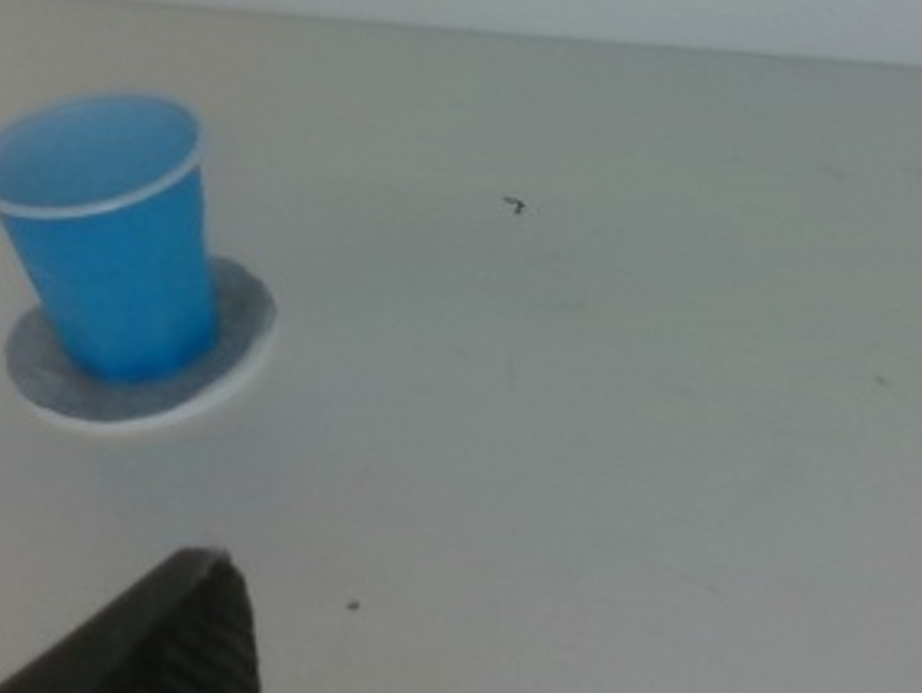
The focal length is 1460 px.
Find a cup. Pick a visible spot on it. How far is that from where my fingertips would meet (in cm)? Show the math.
Where the fingertips would meet: at (693, 661), depth ≈ 11.9 cm
Cup: at (88, 173), depth ≈ 46.4 cm
Ahead = object depth - fingertip depth = 46.4 - 11.9 = 34.5 cm
Right of the fingertips ≈ -17.0 cm
Down from the fingertips ≈ -6.2 cm
Total distance = √(ahead² + right² + down²) = √(34.5² + (-17.0)² + (-6.2)²) = 39.0 cm
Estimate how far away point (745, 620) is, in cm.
40.2
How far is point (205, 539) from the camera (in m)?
0.43
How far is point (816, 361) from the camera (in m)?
0.49
